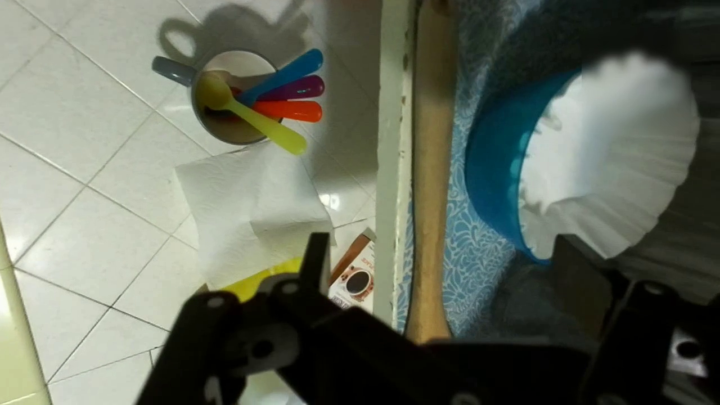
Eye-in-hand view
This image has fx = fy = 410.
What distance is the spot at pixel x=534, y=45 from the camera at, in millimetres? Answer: 259 millimetres
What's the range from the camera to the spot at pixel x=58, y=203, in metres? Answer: 0.441 metres
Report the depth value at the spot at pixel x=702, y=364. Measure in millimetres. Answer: 113 millimetres
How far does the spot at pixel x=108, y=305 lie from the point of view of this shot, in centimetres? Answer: 49.9 centimetres
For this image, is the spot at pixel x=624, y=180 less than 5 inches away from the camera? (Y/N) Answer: N
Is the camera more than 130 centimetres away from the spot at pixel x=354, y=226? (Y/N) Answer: N
